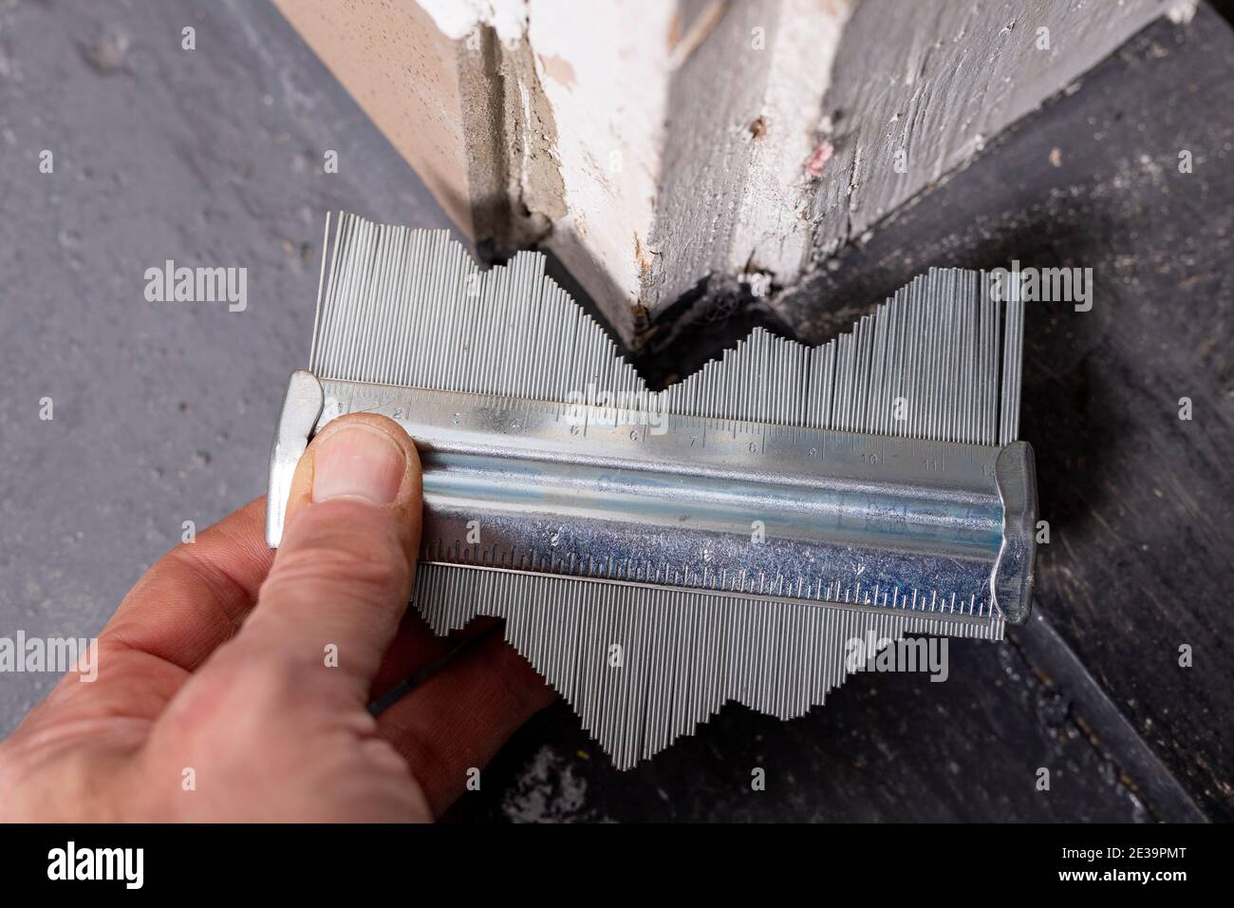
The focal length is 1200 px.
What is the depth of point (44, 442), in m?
0.32
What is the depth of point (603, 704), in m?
0.25
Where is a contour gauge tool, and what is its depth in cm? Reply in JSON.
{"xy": [680, 481], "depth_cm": 23.9}
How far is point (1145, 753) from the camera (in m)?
0.27
